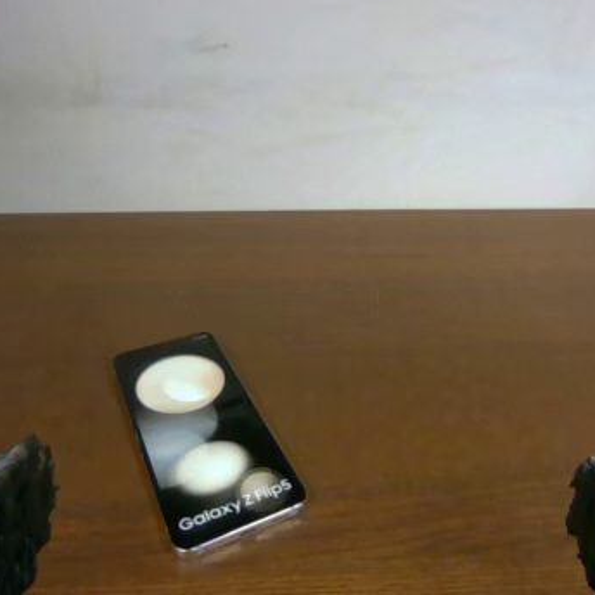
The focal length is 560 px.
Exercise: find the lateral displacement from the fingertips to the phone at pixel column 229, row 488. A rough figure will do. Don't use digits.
left five centimetres
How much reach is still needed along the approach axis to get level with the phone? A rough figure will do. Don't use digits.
fourteen centimetres
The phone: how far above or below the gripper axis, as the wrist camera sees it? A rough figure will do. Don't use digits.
down fifteen centimetres
